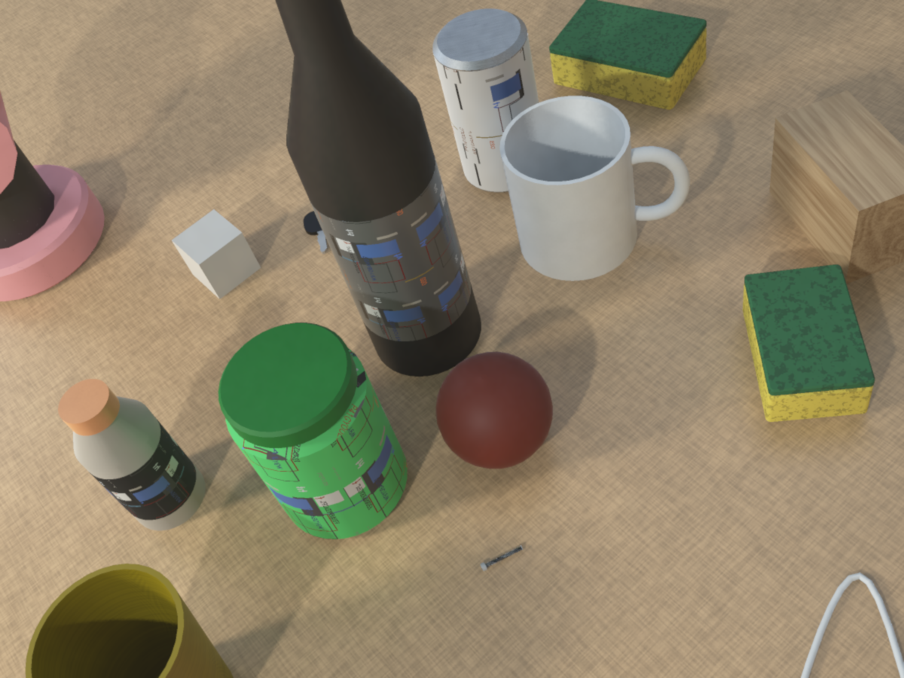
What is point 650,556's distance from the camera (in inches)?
21.24

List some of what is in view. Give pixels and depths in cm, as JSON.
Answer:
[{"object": "ball", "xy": [494, 410], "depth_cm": 54.2}, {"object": "block", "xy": [216, 253], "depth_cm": 70.3}]

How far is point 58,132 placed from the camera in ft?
2.96

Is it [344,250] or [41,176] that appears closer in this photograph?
[344,250]

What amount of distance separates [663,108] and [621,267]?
0.16m

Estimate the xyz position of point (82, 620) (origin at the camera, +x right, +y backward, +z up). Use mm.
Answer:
(-190, -498, -145)

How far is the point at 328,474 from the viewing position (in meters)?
0.52

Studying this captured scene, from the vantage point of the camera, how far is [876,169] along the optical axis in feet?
1.93

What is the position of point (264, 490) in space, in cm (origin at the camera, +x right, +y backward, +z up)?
(-12.0, -61.7, -9.7)

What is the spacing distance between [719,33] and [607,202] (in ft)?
0.89

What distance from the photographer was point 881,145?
1.963 feet

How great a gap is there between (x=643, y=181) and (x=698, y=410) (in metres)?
0.20

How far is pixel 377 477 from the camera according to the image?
55.4 cm

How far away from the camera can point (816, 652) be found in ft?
1.60

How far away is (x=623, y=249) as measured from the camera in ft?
2.18

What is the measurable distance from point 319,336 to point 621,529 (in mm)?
203

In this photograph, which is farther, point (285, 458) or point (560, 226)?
point (560, 226)

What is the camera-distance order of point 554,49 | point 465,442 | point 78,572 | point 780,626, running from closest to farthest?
point 780,626 → point 465,442 → point 78,572 → point 554,49
